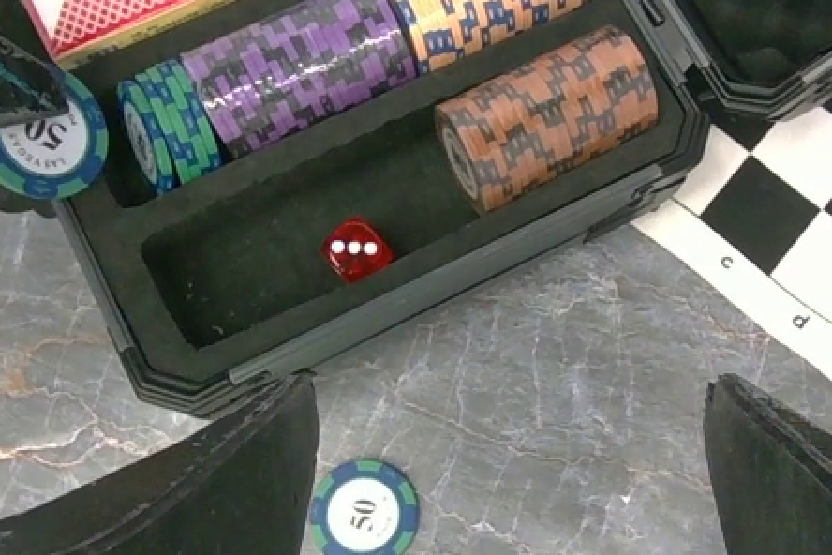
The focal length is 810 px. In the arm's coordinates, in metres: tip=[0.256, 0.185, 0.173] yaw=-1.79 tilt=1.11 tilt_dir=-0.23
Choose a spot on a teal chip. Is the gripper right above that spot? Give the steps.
Teal chip: pixel (45, 154)
Going straight down, the gripper lands at: (501, 437)
Gap right in the picture ~ -0.133 m
Gap up in the picture ~ 0.075 m
Picture right, in the arm's axes = (cos(yaw), sin(yaw)) = (cos(-1.79), sin(-1.79)) = (-0.217, -0.976)
Picture up, in the arm's axes = (-sin(yaw), cos(yaw)) = (0.976, -0.217)
Move = gap right * picture right + gap up * picture up = -0.133 * (-0.217, -0.976) + 0.075 * (0.976, -0.217) = (0.102, 0.114) m
New position = tip + move = (0.256, 0.185) + (0.102, 0.114) = (0.358, 0.299) m
Distance to move = sqrt(0.102**2 + 0.114**2) = 0.153 m
Lined up (within 0.02 m)? 0.153 >= 0.02, so no
